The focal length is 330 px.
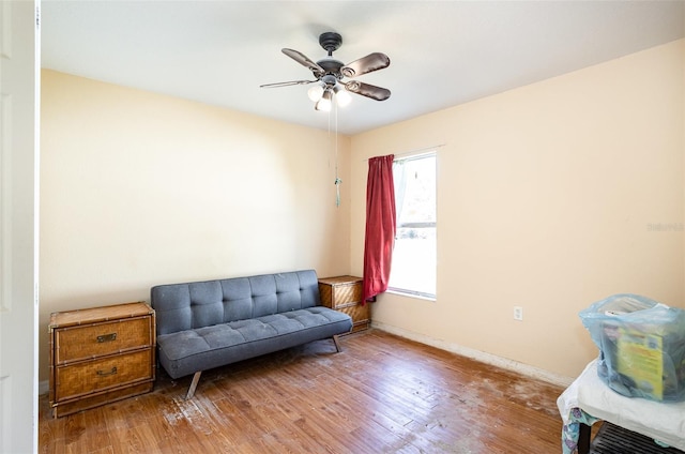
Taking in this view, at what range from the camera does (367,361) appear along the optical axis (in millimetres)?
3154

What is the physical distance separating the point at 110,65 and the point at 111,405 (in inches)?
98.4

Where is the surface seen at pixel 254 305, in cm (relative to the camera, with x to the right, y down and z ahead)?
(-89, 79, 329)

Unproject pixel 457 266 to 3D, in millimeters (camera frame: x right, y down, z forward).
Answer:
(1182, 401, 3361)

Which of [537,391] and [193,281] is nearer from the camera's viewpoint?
[537,391]

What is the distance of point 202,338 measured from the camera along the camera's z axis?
8.55 feet

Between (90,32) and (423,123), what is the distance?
2962 millimetres

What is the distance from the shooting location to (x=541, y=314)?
2.79 meters

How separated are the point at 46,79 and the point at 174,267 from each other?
69.6 inches

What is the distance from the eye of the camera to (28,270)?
1098 mm

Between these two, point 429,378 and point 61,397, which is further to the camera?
point 429,378

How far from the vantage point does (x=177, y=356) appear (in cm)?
234

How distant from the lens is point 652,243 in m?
2.28

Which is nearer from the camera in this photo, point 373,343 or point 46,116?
point 46,116

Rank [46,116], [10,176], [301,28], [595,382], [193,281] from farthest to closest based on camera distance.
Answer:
[193,281] > [46,116] > [301,28] > [595,382] > [10,176]

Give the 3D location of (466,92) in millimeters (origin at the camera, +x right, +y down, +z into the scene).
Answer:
(1136, -1234, 3006)

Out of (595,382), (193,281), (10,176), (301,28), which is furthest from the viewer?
(193,281)

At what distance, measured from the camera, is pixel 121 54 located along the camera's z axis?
2.30 m

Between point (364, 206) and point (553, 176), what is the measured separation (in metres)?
2.18

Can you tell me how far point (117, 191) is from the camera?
2809 millimetres

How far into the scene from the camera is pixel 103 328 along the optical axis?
7.66 ft

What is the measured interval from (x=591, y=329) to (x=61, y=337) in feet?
10.6

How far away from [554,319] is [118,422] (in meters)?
3.31
